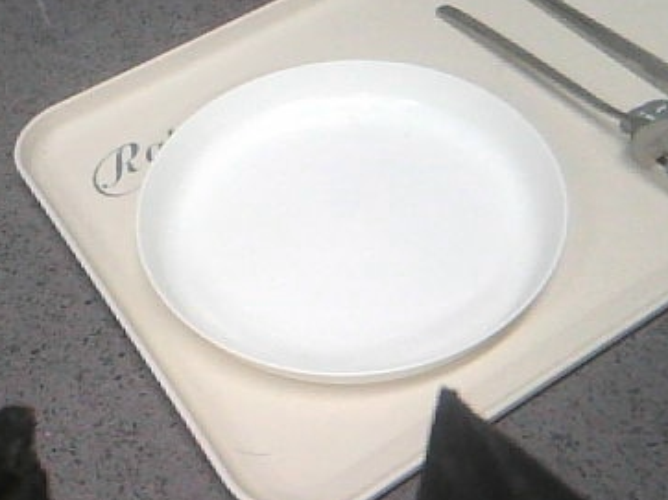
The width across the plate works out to 18.2 centimeters.
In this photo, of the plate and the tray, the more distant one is the plate.
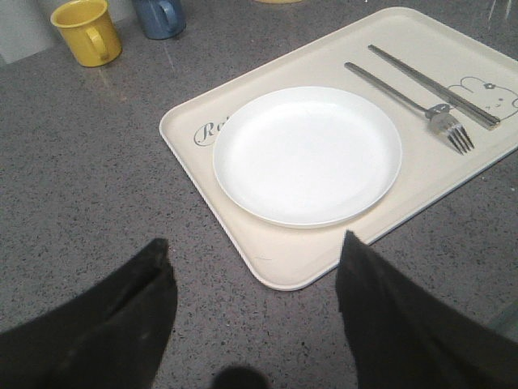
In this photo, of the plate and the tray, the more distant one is the plate.
